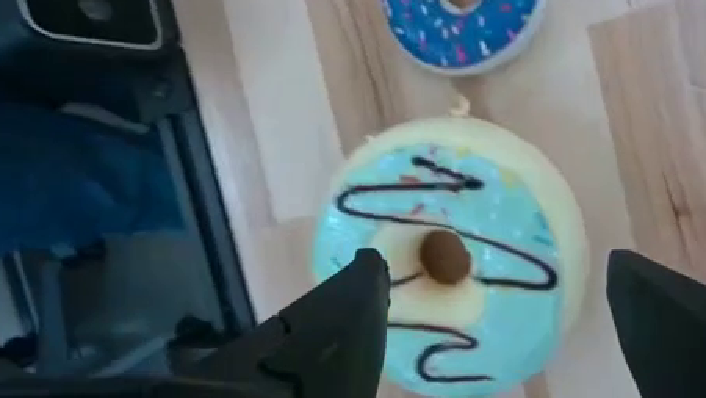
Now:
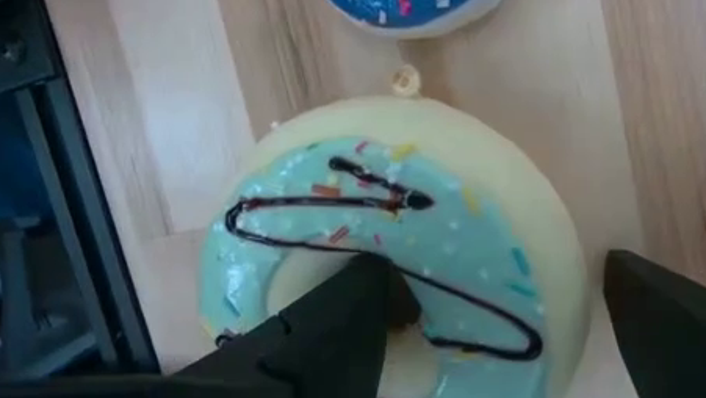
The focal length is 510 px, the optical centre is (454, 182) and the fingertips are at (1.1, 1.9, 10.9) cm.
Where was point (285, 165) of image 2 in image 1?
[380, 163]
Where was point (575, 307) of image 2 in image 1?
[579, 253]
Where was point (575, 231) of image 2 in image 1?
[577, 205]
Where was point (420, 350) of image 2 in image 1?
[471, 289]
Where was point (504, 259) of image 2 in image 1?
[531, 220]
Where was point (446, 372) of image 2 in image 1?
[490, 302]
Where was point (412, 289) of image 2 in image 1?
[466, 246]
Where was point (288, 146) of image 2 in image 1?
[382, 150]
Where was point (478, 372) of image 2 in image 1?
[512, 300]
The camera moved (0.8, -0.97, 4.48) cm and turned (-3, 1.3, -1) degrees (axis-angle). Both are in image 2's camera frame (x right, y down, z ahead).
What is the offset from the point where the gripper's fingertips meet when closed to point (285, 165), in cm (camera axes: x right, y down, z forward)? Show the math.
Match in image 1: (380, 163)
Lens distortion: small
Without the rotation = (380, 163) rotated by (3, -1.3, 1) degrees = (368, 135)
Shift in x = 368 - 285 = 83 px
Pixels from centre = 368 - 454 = -86 px
Depth = (focal length * move right - pixels from centre * move ahead) / shift = (510 * 0.8 - (-86) * 4.48) / 83 = (408 - (-385.28)) / 83 = 793.28 / 83 = 9.6 cm
Right of the camera = (x - centre x) * depth / focal length = (285 - 454) * 9.6 / 510 = -3.2 cm
Down from the camera = (y - centre y) * depth / focal length = (165 - 182) * 9.6 / 510 = -0.3 cm
From the fingertips = (right, down, depth) - fingertips = (-3.2, -0.3, 9.6) - (1.1, 1.9, 10.9) = (-4.3, -2.2, -1.3) cm
Would the fingertips close on that exact spot? no
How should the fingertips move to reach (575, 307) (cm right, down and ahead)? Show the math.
Match in image 1: (579, 253)
Lens distortion: small
Without the rotation = (579, 253) rotated by (3, -1.3, 1) degrees = (565, 228)
Shift in y = 228 - 307 = -79 px
Pixels from centre = 228 - 182 = 46 px
Depth = (focal length * move down - pixels from centre * move ahead) / shift = (510 * (-0.97) - 46 * 4.48) / (-79) = (-494.7 - 206.08) / (-79) = -700.78 / (-79) = 8.9 cm
Right of the camera = (x - centre x) * depth / focal length = (575 - 454) * 8.9 / 510 = 2.1 cm
Down from the camera = (y - centre y) * depth / focal length = (307 - 182) * 8.9 / 510 = 2.2 cm
From the fingertips = (right, down, depth) - fingertips = (2.1, 2.2, 8.9) - (1.1, 1.9, 10.9) = (1.0, 0.3, -2.0) cm
Would the fingertips close on that exact spot? yes
